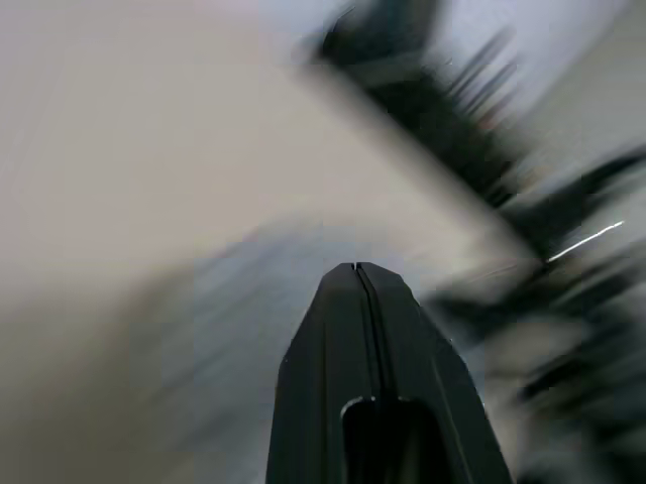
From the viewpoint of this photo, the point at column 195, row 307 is 16.3cm away.
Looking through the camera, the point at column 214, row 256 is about 19.1cm away.
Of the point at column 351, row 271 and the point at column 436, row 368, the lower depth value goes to the point at column 436, row 368.
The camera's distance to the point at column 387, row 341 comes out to 6.4cm.
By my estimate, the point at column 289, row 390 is 6.1cm from the camera.
